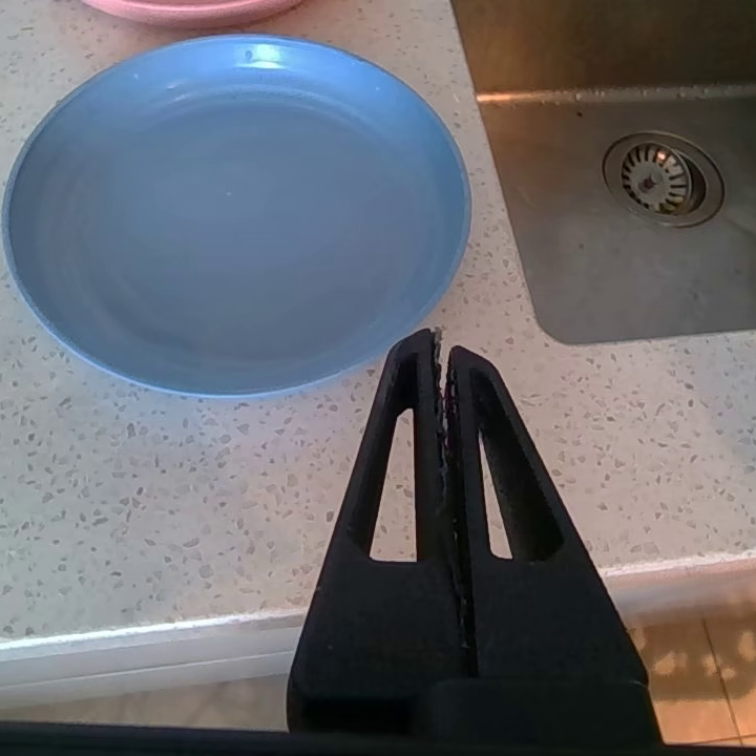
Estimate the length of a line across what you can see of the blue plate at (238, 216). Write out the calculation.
Actual span ≈ 19.1 cm
Edges: (1, 216), (469, 216)
Apparent span = 469 - 1 = 468 px
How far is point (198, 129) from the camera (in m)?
0.326
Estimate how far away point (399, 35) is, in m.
0.372
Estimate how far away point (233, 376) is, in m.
0.258
